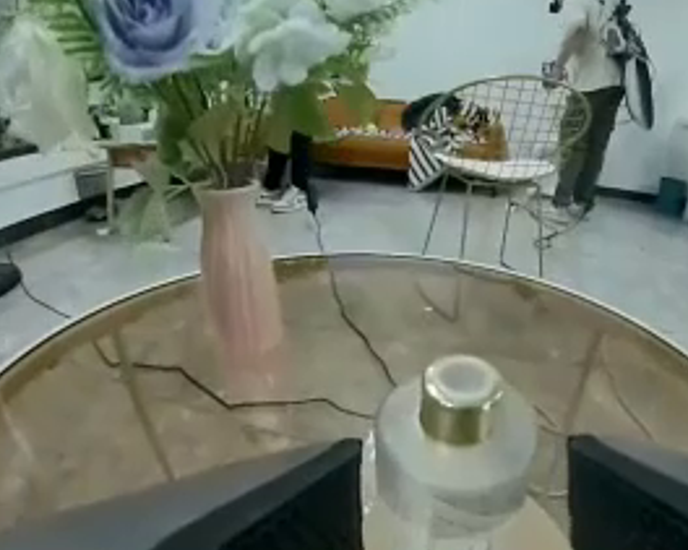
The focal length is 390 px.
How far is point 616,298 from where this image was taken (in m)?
1.233

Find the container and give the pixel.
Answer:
[457,465]

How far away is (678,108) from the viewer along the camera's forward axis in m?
2.261

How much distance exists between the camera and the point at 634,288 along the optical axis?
129.4cm

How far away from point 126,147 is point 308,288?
156.7cm

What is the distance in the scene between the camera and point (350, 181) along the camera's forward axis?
2950 millimetres

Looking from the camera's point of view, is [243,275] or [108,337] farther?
[108,337]

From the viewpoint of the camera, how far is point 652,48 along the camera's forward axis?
7.160 ft

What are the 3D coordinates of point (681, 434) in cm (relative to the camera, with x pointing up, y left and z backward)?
(-14.7, -27.9, -24.5)

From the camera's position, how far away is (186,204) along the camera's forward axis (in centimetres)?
236.0

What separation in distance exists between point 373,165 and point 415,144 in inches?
14.18

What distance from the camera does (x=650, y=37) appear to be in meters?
2.160

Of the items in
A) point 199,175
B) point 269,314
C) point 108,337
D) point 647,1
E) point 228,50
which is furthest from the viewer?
point 647,1

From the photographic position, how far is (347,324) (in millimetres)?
490

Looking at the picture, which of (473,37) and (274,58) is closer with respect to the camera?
(274,58)

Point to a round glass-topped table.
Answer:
[11, 447]

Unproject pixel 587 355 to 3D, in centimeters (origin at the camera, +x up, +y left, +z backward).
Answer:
(-9.2, -25.5, -36.3)

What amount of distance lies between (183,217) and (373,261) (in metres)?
1.899

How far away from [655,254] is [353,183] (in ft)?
6.852
